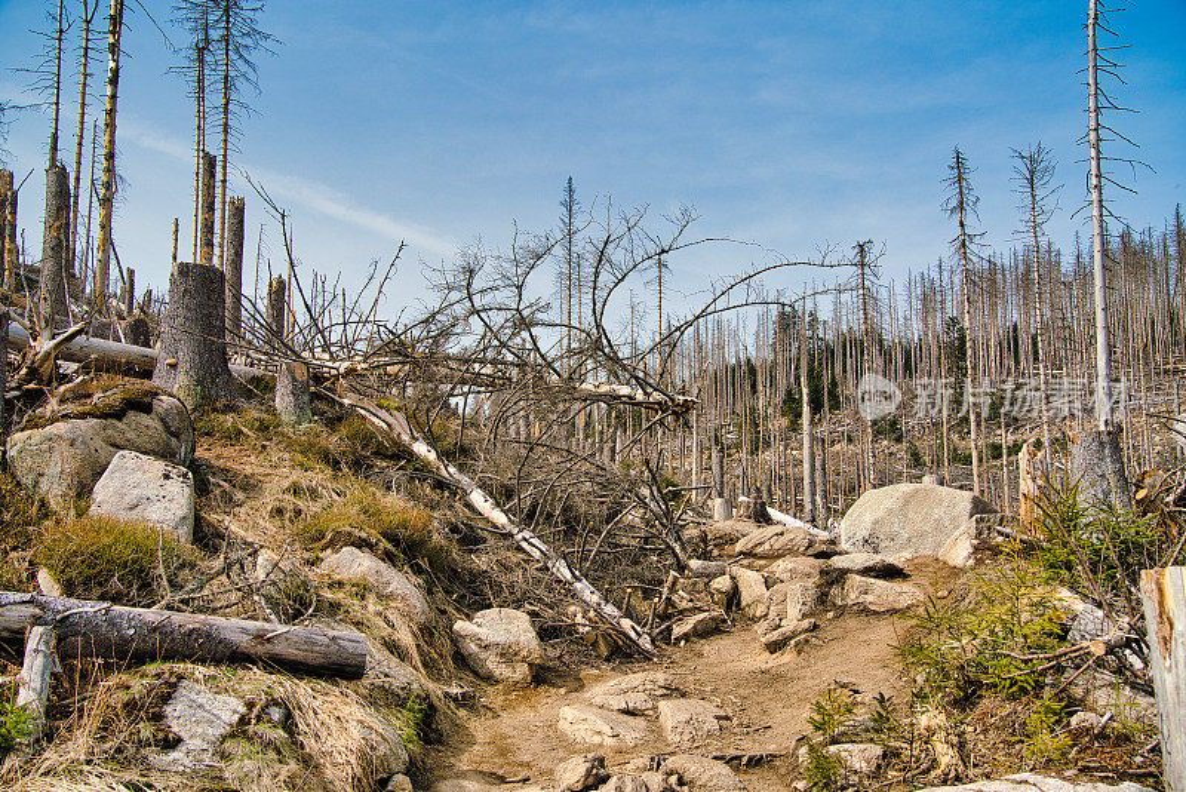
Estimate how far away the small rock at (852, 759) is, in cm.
363.2
